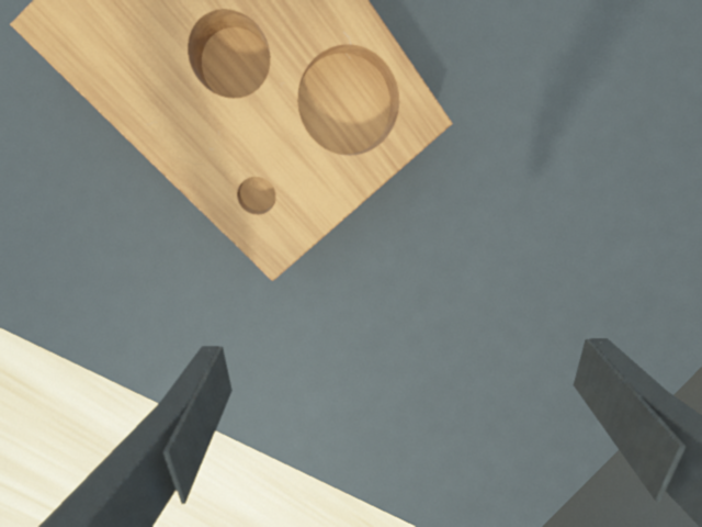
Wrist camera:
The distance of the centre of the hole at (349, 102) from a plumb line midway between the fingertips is 7.4 centimeters.
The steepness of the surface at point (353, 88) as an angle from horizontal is 0°.
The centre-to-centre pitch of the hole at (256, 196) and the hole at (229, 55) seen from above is 4.1 centimeters.
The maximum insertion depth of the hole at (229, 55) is 1.9 centimeters.
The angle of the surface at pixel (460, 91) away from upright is 90°.
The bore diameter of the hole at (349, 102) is 3.2 centimeters.
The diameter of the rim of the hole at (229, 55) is 2.3 centimeters.
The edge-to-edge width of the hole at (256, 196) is 1.2 centimeters.
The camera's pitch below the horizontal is 71°.
